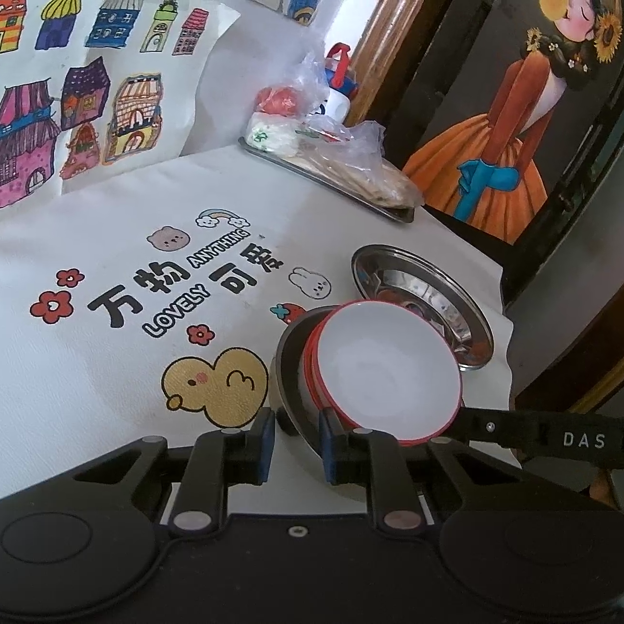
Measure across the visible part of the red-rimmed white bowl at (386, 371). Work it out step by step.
Real span: about 8.3 cm
Opposite edges: (325, 318), (448, 425)
Span in pixels = sqrt((448 - 325)^2 + (425 - 318)^2) = 163 px
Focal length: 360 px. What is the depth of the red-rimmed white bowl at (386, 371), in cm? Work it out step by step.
Depth = focal length * real span / span in pixels = 360 * 8.3 / 163 = 18.3 cm
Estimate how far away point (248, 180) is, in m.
0.44
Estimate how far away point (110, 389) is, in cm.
18.5
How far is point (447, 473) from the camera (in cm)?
7.5
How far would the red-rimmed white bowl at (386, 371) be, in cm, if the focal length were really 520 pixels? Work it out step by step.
Depth = focal length * real span / span in pixels = 520 * 8.3 / 163 = 26.5 cm
